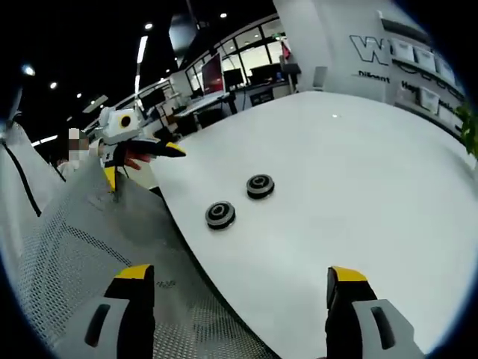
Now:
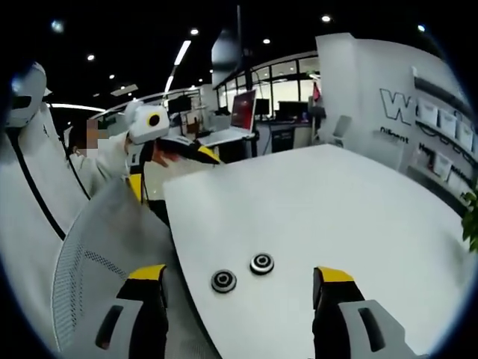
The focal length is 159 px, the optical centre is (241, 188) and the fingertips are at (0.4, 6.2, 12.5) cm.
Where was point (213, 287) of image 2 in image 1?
[209, 223]
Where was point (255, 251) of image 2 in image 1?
[249, 177]
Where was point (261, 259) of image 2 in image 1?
[257, 180]
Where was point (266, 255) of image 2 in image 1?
[262, 175]
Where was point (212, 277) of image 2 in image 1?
[206, 214]
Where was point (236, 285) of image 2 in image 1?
[235, 216]
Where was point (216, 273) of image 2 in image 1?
[210, 207]
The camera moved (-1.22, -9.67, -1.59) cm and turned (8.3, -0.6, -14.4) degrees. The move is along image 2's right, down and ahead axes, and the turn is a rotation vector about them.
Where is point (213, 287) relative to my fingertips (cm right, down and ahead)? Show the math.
Match in image 1: (209, 223)
Lens distortion: too large to triangulate
Estimated depth ≈ 23.0 cm
Right of the camera ≈ -4.6 cm
Down from the camera ≈ 16.8 cm
Offset = (right, down, depth) - fingertips = (-4.6, 16.8, 23.0) - (0.4, 6.2, 12.5) = (-5.0, 10.6, 10.5) cm
Between the fingers? no
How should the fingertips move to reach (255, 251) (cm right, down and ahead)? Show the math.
Match in image 1: (249, 177)
Lens distortion: too large to triangulate
Estimated depth ≈ 30.4 cm
Right of the camera ≈ 2.8 cm
Down from the camera ≈ 12.8 cm
Offset = (right, down, depth) - fingertips = (2.8, 12.8, 30.4) - (0.4, 6.2, 12.5) = (2.4, 6.6, 17.9) cm
Between the fingers? no
